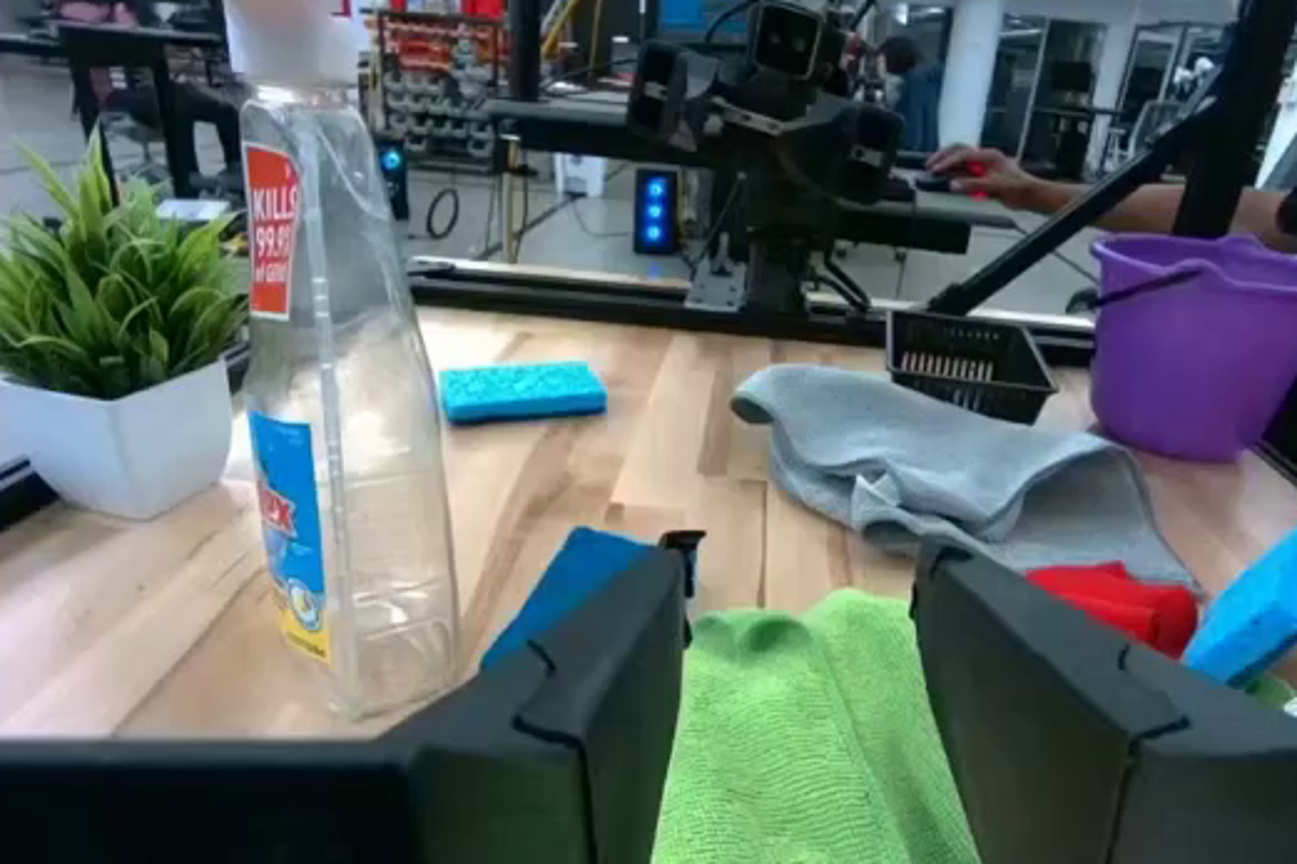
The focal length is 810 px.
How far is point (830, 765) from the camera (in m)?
0.233
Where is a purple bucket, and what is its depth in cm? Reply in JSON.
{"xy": [1206, 337], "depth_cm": 49.1}
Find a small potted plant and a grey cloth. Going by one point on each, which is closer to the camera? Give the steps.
Small potted plant: at (98, 317), depth ~ 34.6 cm
Grey cloth: at (912, 469), depth ~ 45.1 cm
Comparison: 34.6 < 45.1
Closer: small potted plant
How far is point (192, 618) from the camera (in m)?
0.331
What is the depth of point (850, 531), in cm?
44.1
